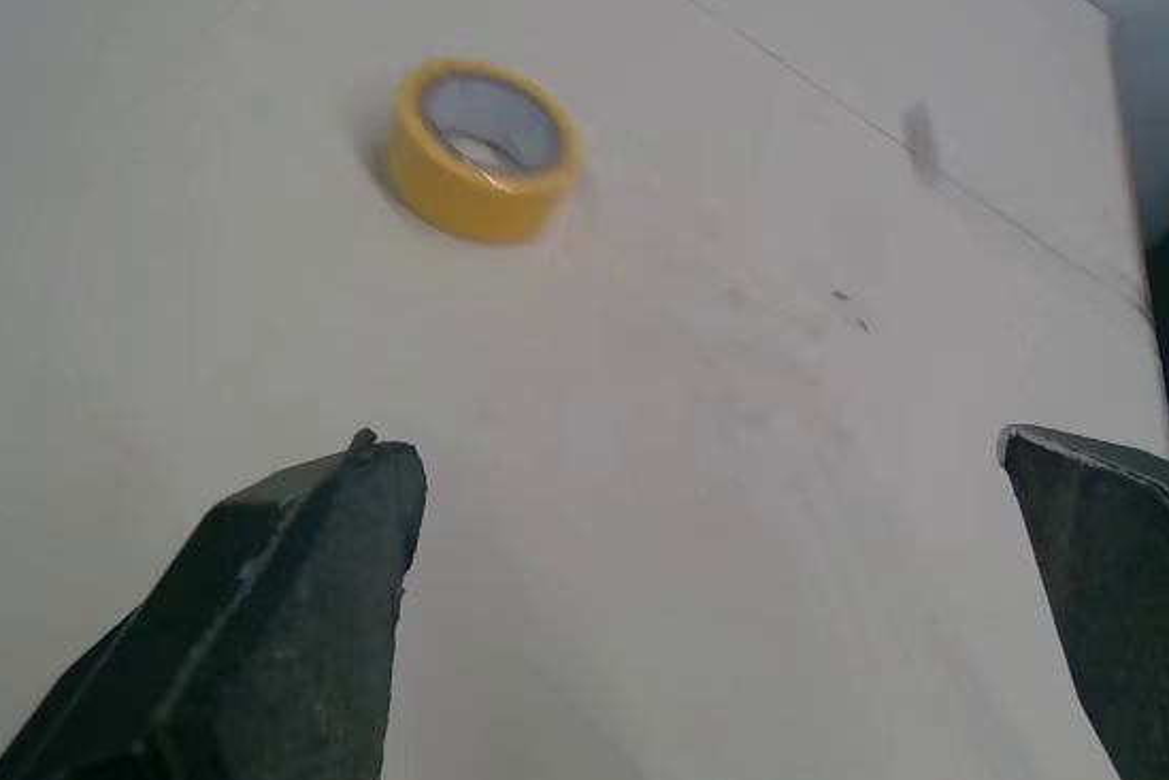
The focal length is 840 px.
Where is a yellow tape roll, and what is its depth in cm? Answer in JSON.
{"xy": [482, 154], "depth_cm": 21.5}
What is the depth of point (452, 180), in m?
0.20
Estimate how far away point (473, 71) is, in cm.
21.2
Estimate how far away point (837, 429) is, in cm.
22.6
